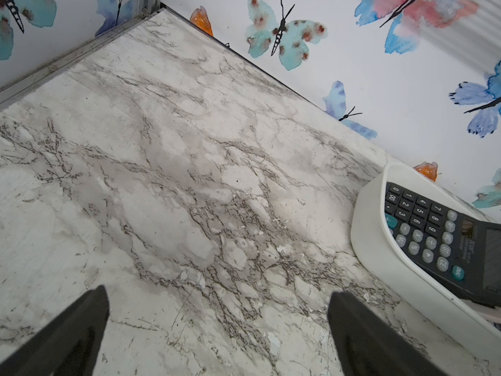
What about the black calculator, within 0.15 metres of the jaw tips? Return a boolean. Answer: False
